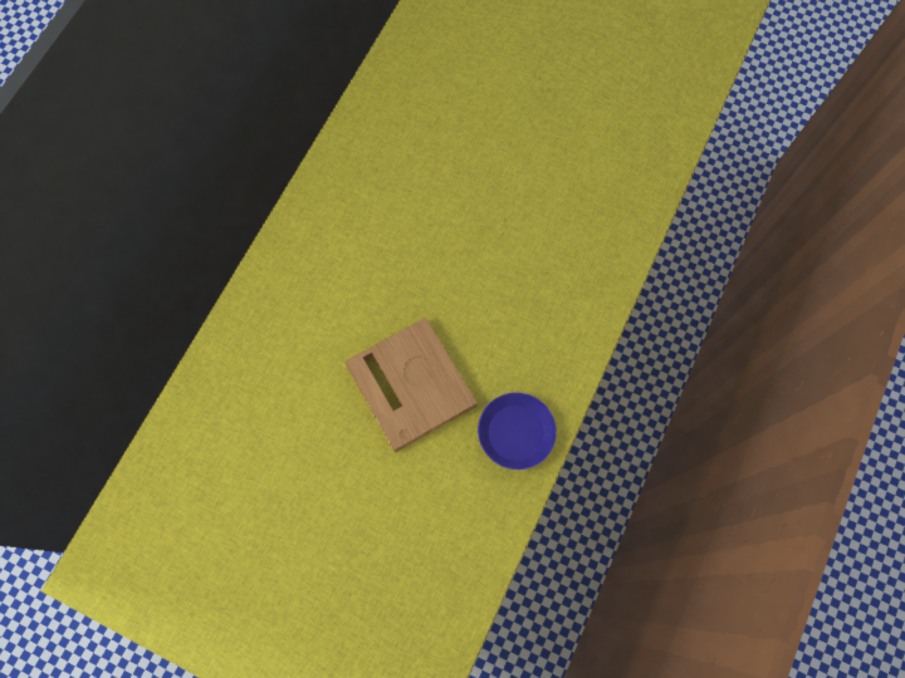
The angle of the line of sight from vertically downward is 17°.
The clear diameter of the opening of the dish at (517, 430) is 11 centimeters.
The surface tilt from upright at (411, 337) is 90°.
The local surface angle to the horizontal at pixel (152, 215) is 90°.
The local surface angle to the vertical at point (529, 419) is 89°.
